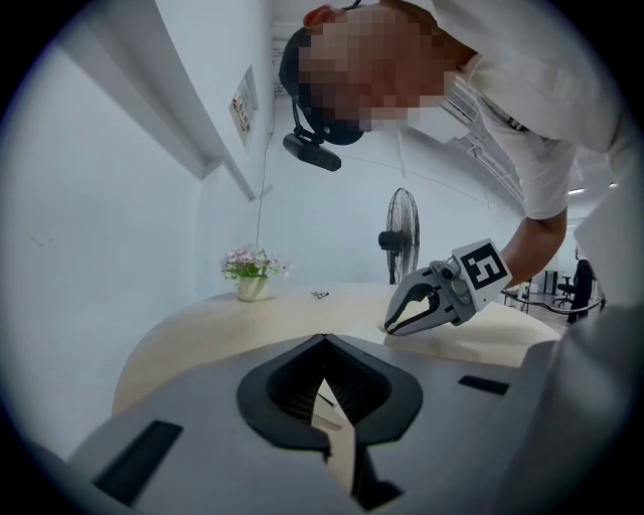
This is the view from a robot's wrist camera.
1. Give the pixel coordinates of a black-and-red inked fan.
No black-and-red inked fan in this image
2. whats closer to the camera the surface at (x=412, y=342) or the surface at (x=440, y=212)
surface at (x=412, y=342)
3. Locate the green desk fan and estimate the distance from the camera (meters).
Not visible
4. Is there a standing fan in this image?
Yes
